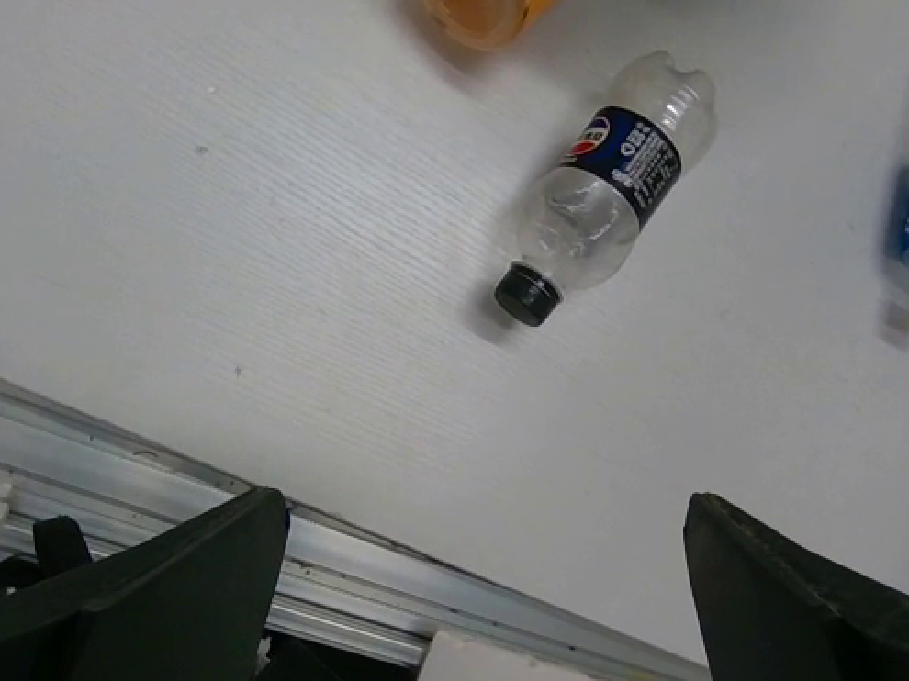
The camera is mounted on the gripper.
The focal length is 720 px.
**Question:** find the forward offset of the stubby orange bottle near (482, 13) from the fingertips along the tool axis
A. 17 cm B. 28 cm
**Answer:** B

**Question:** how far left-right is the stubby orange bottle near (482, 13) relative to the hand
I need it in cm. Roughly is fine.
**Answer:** left by 1 cm

